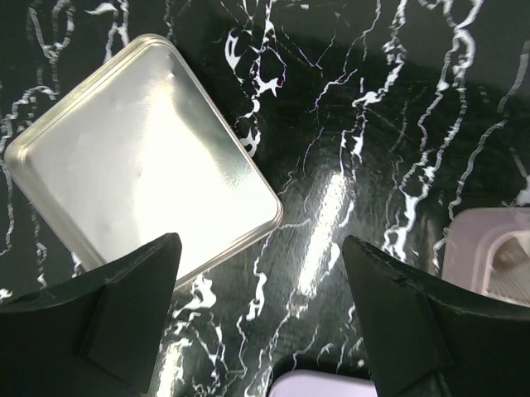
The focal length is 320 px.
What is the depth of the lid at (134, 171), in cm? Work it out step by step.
True span ≈ 19.3 cm
Opposite edges: (77, 87), (201, 270)
Span in the image = √((201 − 77)² + (270 − 87)²) = 221 px
Distance = focal length × true span ÷ span in the image = 320 × 19.3 ÷ 221 = 27.9 cm
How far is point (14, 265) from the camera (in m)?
0.316
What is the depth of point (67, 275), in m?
0.314
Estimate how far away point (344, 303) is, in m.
0.308
